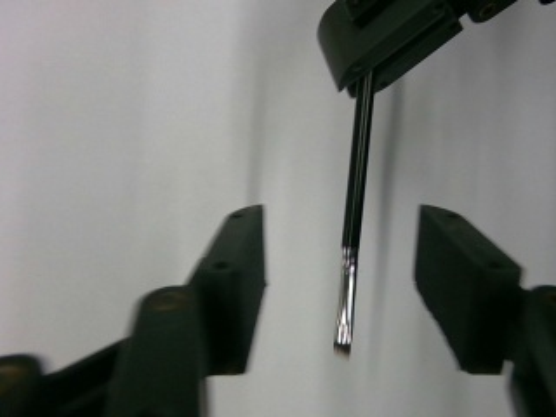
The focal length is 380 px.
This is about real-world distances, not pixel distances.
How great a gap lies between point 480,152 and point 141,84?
0.189 meters

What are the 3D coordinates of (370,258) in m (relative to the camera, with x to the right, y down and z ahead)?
(0.051, 0.027, 0.201)

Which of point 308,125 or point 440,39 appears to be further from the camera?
point 308,125

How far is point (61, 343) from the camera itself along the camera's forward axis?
0.215 meters

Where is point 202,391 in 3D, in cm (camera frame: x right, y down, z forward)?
(-1.0, 2.5, 5.1)

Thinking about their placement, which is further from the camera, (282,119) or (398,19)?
(282,119)

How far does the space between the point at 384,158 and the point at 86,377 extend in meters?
0.172

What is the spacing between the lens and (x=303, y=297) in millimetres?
204

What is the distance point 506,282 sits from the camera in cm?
6.7

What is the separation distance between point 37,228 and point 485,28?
269 mm

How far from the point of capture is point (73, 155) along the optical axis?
8.49 inches

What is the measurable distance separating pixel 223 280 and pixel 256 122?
0.147m

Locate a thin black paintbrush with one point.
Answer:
[355,174]

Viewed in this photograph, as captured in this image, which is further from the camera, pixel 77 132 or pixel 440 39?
pixel 77 132

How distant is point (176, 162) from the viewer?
0.691 feet

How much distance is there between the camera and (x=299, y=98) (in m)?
0.205

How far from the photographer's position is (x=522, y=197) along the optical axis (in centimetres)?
19.4

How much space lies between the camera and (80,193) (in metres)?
0.215
